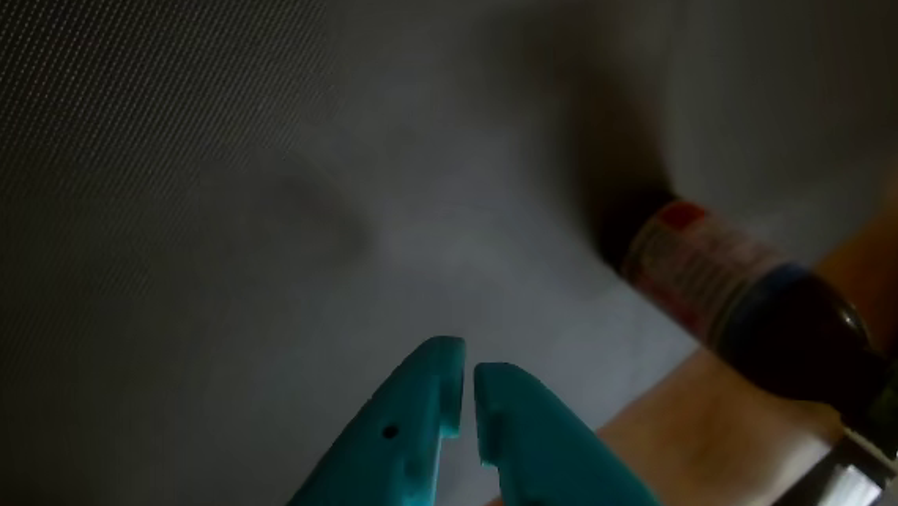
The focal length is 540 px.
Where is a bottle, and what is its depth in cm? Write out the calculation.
Location: (820, 347)
Edge pixels: (735, 368), (810, 273)
Size in pixels = √((810 − 735)² + (368 − 273)²) = 121 px
Actual size ≈ 4.0 cm
Depth = focal length × actual size ÷ size in pixels = 540 × 4.0 ÷ 121 = 17.9 cm
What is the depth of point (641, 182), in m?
0.202
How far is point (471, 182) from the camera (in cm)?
16.4
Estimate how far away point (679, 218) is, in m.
0.204
